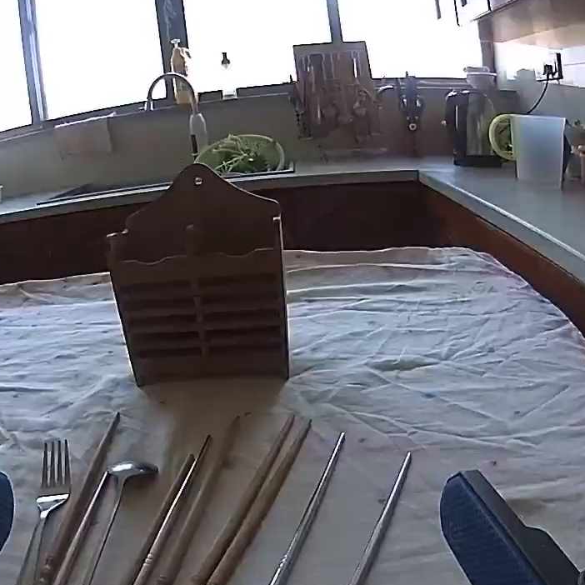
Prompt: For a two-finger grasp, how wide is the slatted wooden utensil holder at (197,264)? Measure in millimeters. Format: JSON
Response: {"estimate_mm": 143}

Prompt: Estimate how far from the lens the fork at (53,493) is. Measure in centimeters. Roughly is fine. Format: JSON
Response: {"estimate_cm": 33}

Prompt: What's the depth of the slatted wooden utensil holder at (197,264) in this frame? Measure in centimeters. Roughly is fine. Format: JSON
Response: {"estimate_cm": 42}

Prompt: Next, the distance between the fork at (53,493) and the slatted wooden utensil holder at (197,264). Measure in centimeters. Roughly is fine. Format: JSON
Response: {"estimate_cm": 21}

